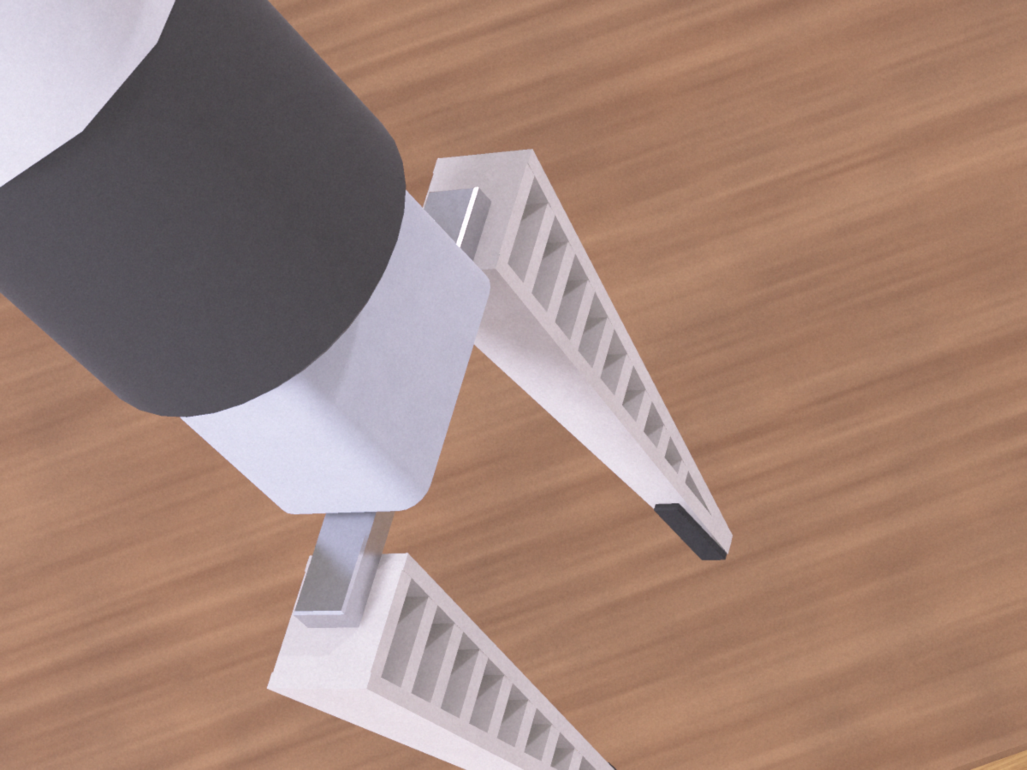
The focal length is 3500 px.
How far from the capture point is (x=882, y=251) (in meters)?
1.035

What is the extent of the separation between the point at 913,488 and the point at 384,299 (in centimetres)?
43.0

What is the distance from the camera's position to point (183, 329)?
0.580m

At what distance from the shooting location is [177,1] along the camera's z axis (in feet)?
1.812

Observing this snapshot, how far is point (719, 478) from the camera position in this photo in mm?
1027

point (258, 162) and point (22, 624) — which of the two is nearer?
point (258, 162)

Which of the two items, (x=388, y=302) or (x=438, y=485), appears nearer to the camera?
(x=388, y=302)

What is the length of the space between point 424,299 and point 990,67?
0.447 metres

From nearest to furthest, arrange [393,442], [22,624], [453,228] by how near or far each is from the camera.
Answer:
[393,442]
[453,228]
[22,624]

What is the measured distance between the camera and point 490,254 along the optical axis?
2.180 feet

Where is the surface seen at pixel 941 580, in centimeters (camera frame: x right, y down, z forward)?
(12.5, 5.7, 102.3)

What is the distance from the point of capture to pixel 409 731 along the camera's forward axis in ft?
2.136

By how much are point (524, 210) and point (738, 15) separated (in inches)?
14.80

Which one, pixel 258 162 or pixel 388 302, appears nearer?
pixel 258 162

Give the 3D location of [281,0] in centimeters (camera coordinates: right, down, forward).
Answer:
(-6.9, -11.5, 104.5)

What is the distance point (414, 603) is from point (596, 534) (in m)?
0.386

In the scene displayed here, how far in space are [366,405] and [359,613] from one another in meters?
0.040

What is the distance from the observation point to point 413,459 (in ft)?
2.057

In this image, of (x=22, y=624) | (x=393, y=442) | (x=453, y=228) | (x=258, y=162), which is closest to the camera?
(x=258, y=162)

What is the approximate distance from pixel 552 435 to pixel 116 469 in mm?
128

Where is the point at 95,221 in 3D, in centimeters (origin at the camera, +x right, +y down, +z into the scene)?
(-6.7, -2.6, 55.8)

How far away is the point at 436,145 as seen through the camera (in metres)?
1.040

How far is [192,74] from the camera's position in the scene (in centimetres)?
55.5
